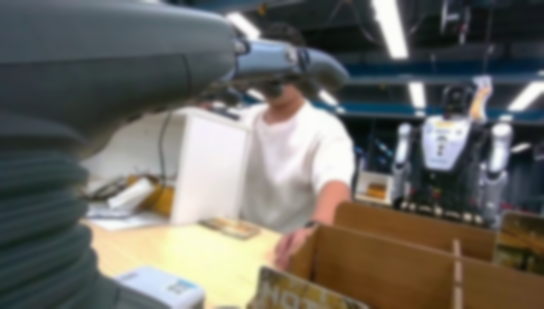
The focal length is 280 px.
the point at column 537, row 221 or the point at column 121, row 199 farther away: point at column 121, row 199
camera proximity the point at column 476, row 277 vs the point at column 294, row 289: point at column 294, row 289
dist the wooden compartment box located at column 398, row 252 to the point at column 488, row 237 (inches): 2.5
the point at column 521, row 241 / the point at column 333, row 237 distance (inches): 4.4
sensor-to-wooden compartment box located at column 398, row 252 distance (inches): 7.5
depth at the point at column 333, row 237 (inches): 8.3
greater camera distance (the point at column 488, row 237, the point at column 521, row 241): point at column 488, row 237
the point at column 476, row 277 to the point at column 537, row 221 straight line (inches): 1.9
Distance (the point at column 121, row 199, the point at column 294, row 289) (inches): 23.3
